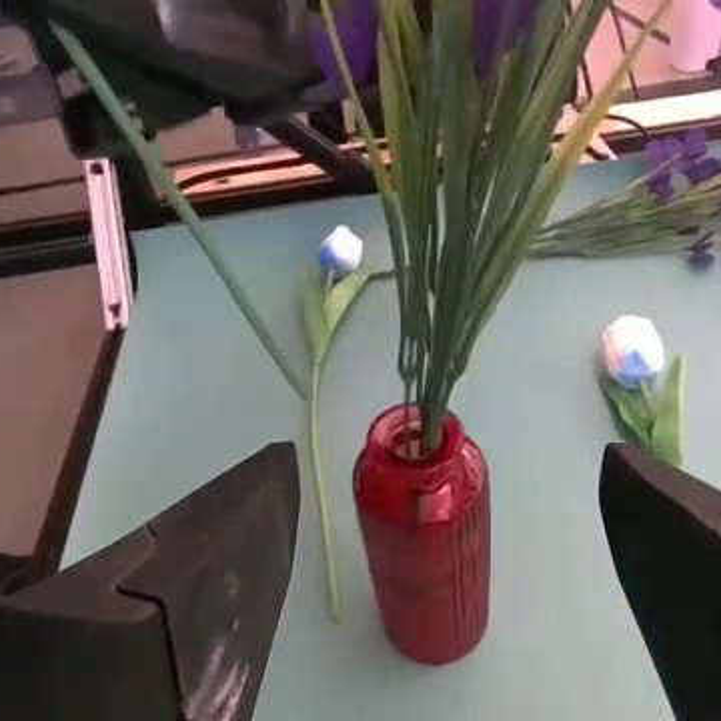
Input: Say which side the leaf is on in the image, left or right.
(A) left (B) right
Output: B
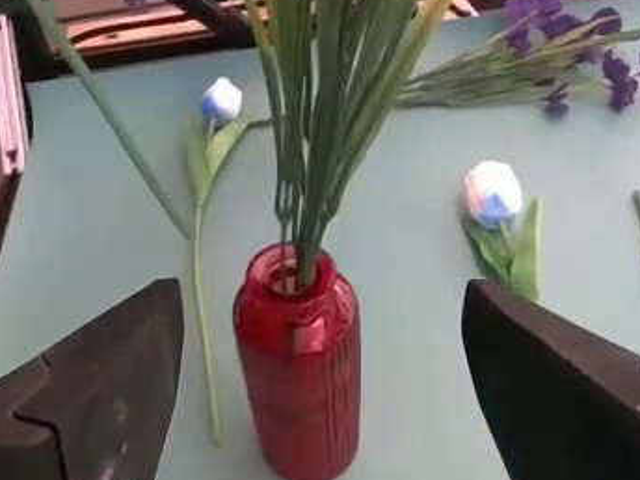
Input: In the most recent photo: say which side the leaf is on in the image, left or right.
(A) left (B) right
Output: B
